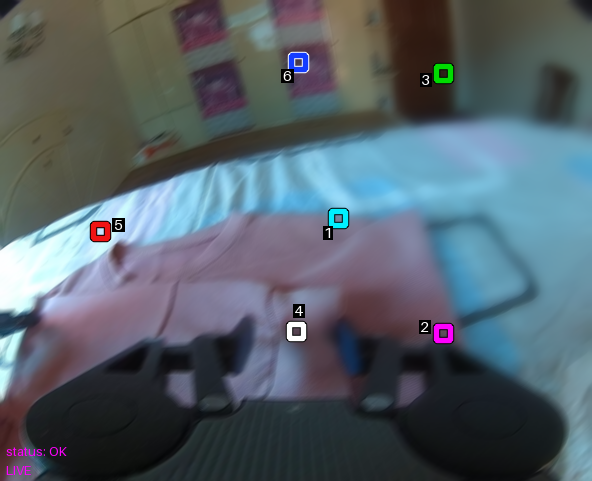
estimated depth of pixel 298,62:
182.1 centimetres.
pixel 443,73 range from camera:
226.0 centimetres.
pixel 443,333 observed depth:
15.4 centimetres.
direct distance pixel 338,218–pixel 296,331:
12.9 centimetres.
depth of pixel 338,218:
26.0 centimetres.
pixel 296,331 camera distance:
17.1 centimetres.
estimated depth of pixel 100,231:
37.4 centimetres.
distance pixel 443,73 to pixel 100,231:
339.1 centimetres.
